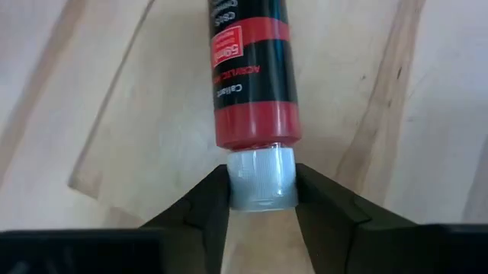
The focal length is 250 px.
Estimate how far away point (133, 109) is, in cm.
12.6
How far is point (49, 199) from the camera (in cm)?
12.3
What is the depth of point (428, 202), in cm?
11.3
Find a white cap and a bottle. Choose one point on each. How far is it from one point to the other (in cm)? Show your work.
White cap: pixel (260, 167), depth ≈ 9.1 cm
Bottle: pixel (258, 132), depth ≈ 8.8 cm
Offset across the image ≈ 1.3 cm
Depth offset = 9.1 - 8.8 = 0.3 cm
Straight-line distance = sqrt(offset across the image^2 + depth offset^2) = sqrt(1.3^2 + 0.3^2) = 1.3 cm
